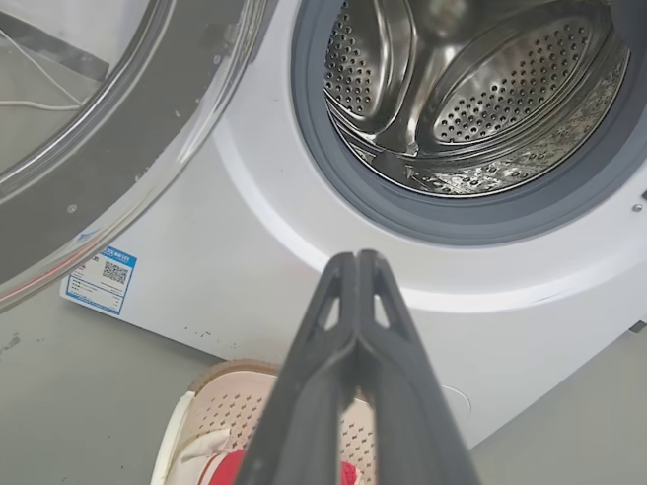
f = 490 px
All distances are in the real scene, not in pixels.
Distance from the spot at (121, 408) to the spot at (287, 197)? 323 millimetres
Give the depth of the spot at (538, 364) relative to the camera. 581 millimetres
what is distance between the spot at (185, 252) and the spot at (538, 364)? 439 millimetres
